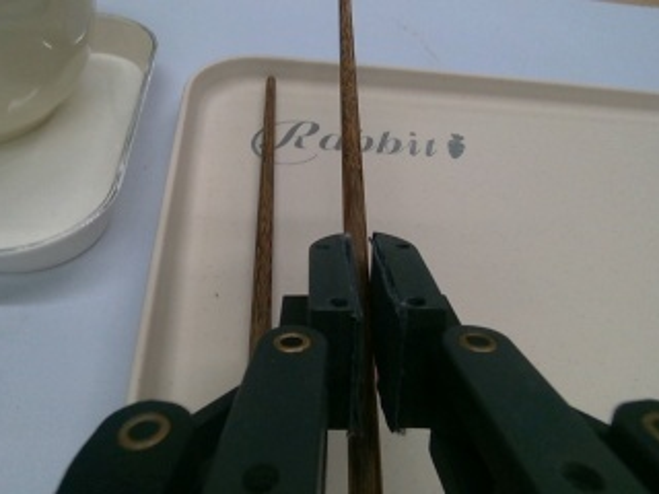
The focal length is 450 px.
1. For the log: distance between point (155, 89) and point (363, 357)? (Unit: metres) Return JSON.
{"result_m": 0.180}
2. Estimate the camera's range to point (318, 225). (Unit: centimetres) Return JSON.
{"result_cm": 16.5}
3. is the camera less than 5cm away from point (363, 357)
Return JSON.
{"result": false}
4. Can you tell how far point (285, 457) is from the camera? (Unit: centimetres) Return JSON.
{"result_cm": 4.9}
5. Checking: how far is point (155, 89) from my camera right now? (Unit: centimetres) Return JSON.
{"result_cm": 20.7}
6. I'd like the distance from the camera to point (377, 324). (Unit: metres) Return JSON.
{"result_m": 0.089}
